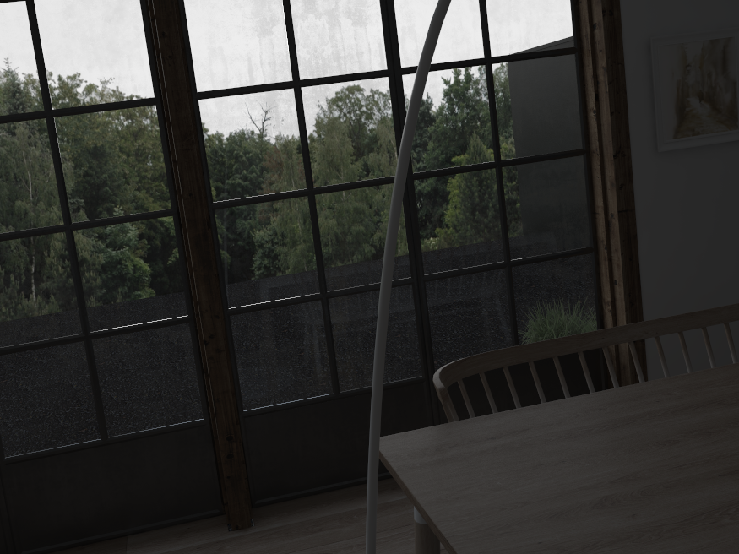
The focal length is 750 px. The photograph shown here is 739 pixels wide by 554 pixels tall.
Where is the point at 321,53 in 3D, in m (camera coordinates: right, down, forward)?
(-0.19, -0.89, 2.92)

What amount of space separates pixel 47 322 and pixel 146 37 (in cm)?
115

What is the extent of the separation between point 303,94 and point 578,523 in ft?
6.65

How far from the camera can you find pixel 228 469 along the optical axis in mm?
2926

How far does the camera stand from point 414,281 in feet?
10.4

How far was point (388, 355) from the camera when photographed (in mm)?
3197

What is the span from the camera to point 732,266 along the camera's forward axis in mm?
3417

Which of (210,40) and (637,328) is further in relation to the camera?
(210,40)

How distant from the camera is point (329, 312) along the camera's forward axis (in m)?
3.10

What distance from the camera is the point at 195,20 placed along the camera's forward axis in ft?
9.07

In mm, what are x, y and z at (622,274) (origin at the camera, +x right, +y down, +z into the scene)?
(1063, -16, 3270)

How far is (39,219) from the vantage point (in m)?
2.72

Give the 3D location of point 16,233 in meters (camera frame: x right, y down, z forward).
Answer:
(-1.33, -0.16, 2.70)

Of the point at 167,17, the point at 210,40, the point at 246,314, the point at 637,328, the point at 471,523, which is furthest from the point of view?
the point at 246,314

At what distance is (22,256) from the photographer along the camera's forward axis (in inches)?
107

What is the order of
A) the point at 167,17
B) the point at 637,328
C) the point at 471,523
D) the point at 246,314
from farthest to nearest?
the point at 246,314 > the point at 167,17 > the point at 637,328 > the point at 471,523

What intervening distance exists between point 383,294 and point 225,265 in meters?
1.70

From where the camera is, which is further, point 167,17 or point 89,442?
point 89,442

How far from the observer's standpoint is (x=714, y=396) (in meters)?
1.89

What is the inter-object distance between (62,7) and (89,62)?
0.72 ft

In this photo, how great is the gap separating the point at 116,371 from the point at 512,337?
1679mm

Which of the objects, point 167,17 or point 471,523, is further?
point 167,17

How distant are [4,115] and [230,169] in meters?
0.86
